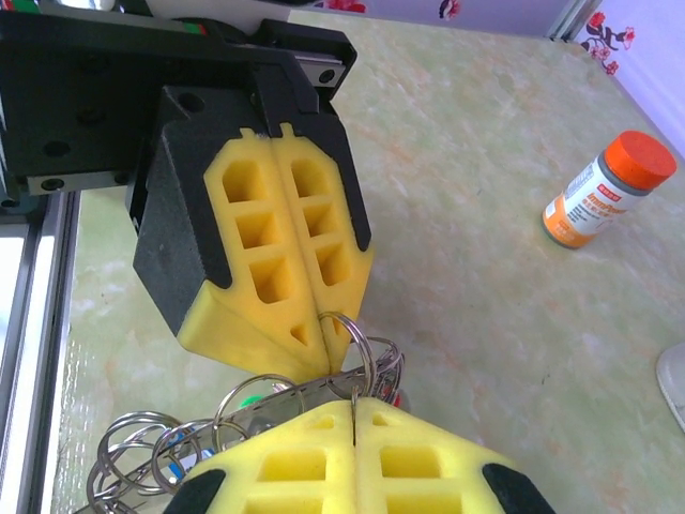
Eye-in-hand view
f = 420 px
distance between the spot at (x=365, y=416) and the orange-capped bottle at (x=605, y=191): 35.8 cm.
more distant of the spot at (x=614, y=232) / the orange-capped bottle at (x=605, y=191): The spot at (x=614, y=232).
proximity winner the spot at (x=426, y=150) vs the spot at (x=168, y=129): The spot at (x=168, y=129).
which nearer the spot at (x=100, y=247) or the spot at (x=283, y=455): The spot at (x=283, y=455).
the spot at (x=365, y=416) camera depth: 8.2 cm.
